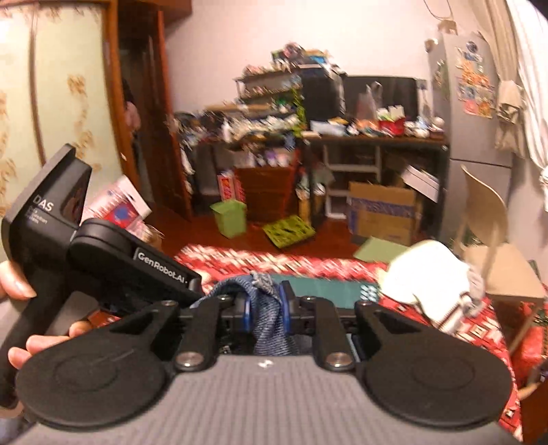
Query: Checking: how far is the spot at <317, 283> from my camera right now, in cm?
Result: Roughly 65 centimeters.
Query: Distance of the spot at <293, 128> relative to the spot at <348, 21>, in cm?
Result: Roughly 110 centimeters.
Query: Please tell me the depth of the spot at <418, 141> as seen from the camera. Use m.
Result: Roughly 1.35 meters.
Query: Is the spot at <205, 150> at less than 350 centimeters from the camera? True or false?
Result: True.
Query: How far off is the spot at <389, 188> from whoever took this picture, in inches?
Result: Roughly 61 inches.
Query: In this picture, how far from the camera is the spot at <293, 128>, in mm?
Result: Roughly 1822 millimeters.
